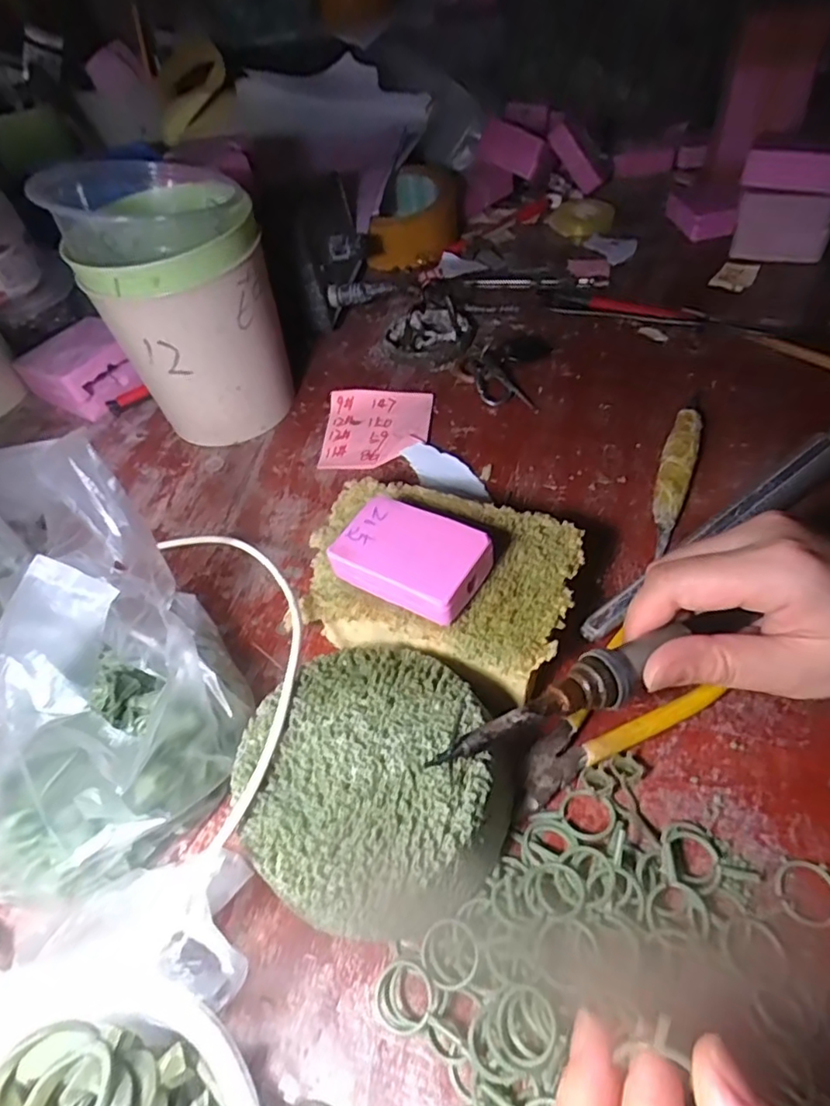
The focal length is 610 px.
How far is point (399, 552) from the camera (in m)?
0.272
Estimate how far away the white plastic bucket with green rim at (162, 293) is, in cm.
40.5
